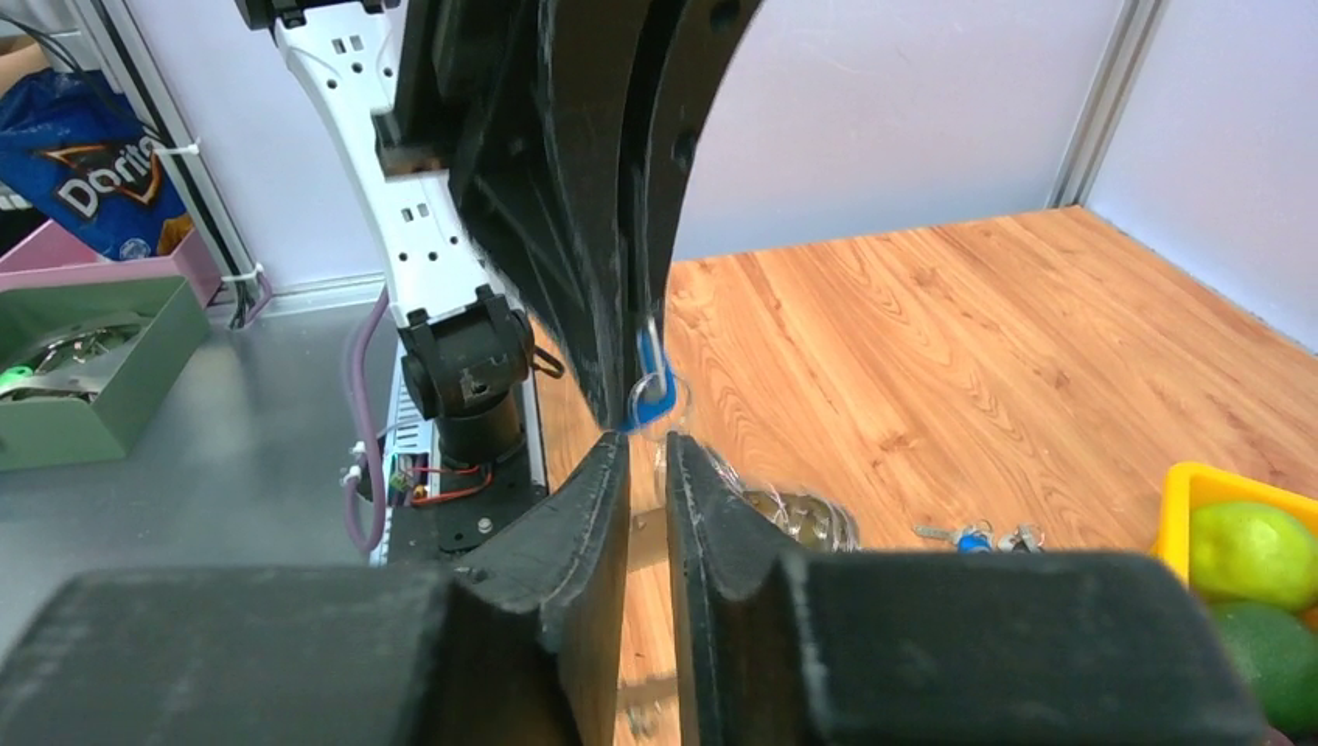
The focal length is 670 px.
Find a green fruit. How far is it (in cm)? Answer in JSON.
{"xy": [1251, 544], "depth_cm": 38.7}
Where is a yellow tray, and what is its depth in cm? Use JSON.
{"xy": [1200, 485], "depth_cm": 43.2}
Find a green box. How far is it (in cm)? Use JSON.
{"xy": [56, 431], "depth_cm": 52.9}
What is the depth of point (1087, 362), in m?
0.61
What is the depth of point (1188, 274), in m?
0.72
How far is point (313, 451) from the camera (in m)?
0.56
